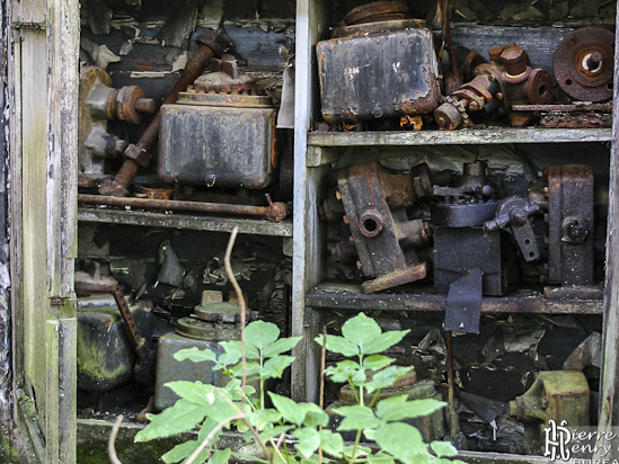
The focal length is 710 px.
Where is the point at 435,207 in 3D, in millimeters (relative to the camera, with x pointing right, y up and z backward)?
(487, 94, -2736)

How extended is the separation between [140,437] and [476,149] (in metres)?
2.12

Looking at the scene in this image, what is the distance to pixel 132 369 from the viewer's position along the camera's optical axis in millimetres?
2994

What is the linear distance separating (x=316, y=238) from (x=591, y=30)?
1.31m

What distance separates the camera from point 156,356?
3.06 m

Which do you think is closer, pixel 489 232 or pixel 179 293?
pixel 489 232

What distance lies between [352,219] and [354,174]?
0.18 meters

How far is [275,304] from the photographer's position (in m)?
3.27

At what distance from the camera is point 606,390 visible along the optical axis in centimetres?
235

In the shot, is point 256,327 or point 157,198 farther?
point 157,198

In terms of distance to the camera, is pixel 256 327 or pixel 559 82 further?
pixel 559 82

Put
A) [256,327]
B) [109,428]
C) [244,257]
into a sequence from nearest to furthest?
1. [256,327]
2. [109,428]
3. [244,257]

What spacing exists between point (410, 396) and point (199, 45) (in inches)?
68.8

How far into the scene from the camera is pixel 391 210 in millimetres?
2873

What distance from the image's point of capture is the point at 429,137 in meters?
2.55

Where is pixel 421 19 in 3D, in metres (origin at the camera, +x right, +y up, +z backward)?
(0.43, 0.82, -2.72)

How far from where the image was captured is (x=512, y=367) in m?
3.08

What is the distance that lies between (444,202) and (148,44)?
5.05ft

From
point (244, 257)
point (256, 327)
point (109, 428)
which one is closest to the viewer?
point (256, 327)

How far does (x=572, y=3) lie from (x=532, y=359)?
1.49 metres

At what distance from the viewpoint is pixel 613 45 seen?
2643 mm

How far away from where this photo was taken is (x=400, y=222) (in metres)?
2.85

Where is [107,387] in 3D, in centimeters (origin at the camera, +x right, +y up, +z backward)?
(-82, -63, -288)
